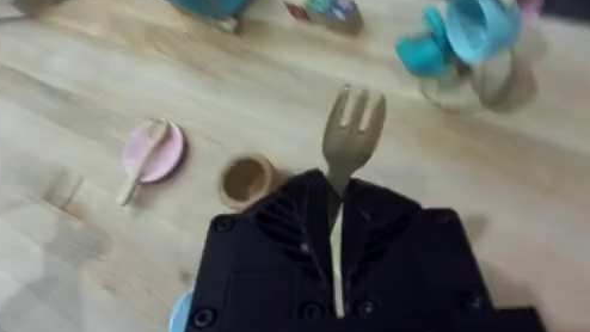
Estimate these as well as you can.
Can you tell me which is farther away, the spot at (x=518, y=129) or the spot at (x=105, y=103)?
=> the spot at (x=105, y=103)
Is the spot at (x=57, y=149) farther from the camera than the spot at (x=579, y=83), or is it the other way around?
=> the spot at (x=57, y=149)
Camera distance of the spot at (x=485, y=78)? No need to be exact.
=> 43 cm
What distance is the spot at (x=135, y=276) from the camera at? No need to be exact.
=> 49 cm
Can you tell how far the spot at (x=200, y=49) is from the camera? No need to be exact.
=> 58 cm
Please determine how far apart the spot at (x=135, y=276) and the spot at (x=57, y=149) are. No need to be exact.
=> 22 cm
